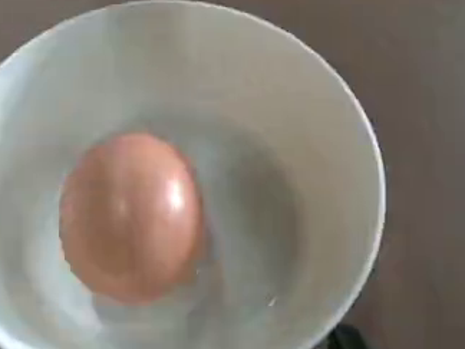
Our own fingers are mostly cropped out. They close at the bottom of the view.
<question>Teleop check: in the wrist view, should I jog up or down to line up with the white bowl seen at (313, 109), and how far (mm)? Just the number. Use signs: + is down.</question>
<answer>-62</answer>
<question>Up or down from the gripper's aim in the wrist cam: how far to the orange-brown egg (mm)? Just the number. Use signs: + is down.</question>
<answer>-34</answer>
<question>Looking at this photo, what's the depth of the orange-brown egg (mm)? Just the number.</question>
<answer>149</answer>
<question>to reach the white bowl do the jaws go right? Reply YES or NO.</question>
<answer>YES</answer>
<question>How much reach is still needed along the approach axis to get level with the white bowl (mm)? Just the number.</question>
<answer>23</answer>
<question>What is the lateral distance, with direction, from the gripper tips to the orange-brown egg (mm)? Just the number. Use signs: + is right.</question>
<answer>-10</answer>
